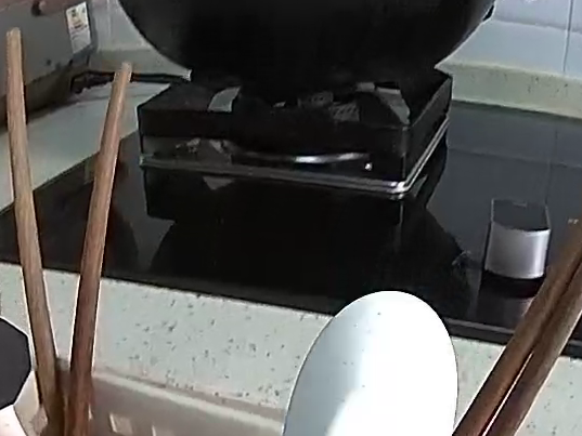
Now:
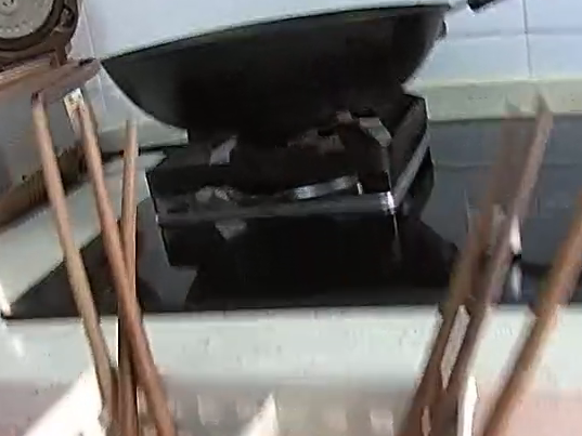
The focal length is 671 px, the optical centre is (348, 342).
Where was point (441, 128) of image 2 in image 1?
[462, 109]
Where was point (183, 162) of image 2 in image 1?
[181, 103]
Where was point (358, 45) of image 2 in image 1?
[394, 11]
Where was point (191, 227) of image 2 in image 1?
[176, 175]
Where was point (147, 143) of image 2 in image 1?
[145, 72]
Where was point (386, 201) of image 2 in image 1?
[395, 186]
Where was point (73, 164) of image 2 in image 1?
[64, 83]
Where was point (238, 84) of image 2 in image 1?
[256, 30]
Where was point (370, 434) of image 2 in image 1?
out of view
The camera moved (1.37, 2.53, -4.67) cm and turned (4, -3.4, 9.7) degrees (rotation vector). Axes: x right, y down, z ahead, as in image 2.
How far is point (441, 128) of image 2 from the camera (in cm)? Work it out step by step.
In image 1: (462, 109)
Lens distortion: too large to triangulate
Depth ≈ 72.7 cm
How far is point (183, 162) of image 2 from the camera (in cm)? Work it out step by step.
In image 1: (181, 103)
Lens distortion: too large to triangulate
Depth ≈ 53.3 cm
